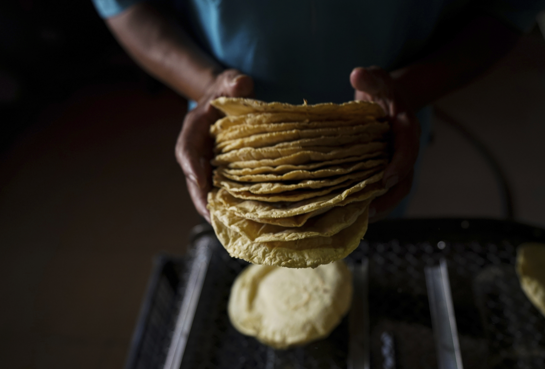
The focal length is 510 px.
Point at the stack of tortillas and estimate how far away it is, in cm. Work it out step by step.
Position in the image: (295, 179)
Edge pixels: (213, 225), (388, 125)
Size in pixels = √((388 − 213)² + (225 − 125)²) = 202 px
Real size ≈ 16.1 cm
Distance from the camera = focal length × real size / size in pixels = 510 × 16.1 / 202 = 40.6 cm
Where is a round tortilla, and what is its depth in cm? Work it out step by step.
Position in the image: (289, 303)
Edge pixels: (227, 310), (351, 294)
Size in pixels = √((351 − 227)² + (310 − 294)²) = 125 px
Real size ≈ 14.4 cm
Distance from the camera = focal length × real size / size in pixels = 510 × 14.4 / 125 = 58.8 cm
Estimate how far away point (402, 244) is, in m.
0.618
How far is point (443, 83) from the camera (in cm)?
58.7
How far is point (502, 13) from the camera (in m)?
0.595
